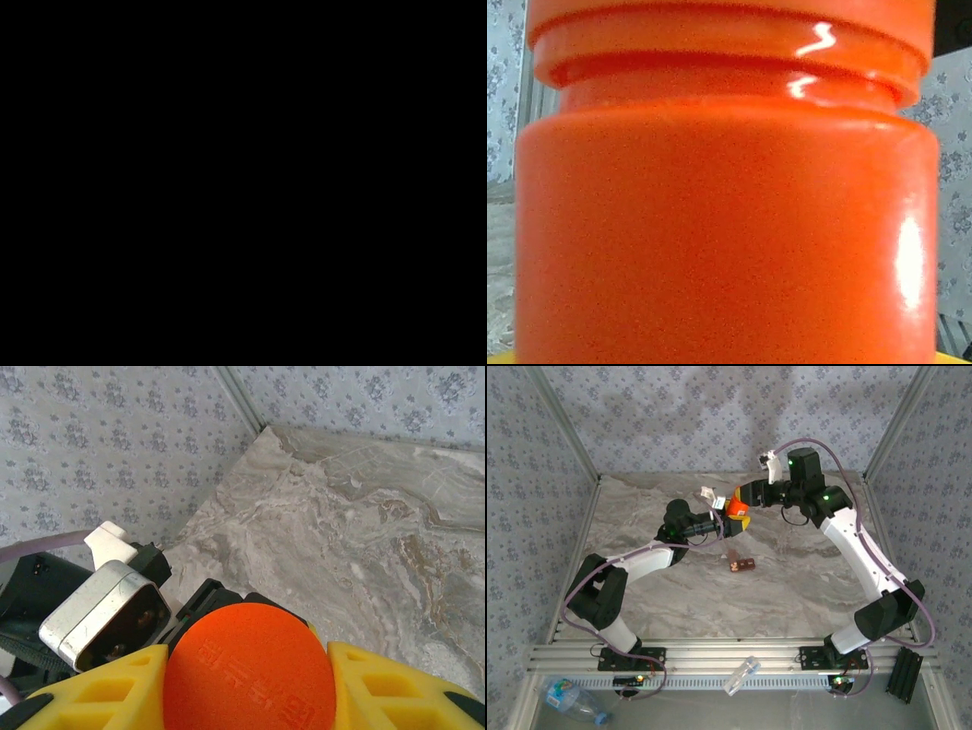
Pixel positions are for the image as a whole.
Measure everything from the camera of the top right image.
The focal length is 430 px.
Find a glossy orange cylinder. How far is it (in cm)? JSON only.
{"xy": [725, 278], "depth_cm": 4.6}
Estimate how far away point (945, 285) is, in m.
0.666
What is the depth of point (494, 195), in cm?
66.7
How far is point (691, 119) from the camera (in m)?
0.045
